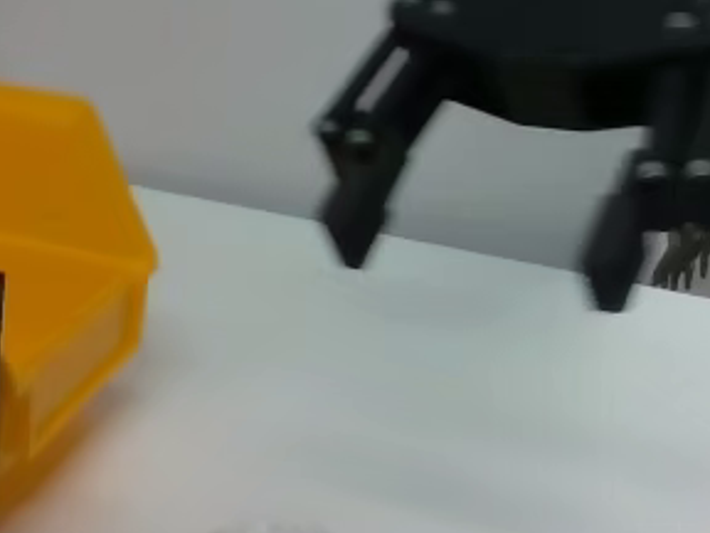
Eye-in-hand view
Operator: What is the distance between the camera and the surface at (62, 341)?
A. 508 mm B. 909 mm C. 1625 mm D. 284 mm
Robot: A
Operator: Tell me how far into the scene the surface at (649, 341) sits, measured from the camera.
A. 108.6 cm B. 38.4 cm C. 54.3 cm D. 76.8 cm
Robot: D
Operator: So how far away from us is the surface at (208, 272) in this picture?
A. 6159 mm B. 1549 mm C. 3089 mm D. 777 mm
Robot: D
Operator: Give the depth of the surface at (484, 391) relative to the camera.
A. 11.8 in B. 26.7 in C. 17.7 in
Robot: B
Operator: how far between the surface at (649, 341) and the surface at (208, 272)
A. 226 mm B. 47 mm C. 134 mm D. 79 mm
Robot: A
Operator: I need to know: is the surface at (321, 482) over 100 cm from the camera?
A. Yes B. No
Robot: B
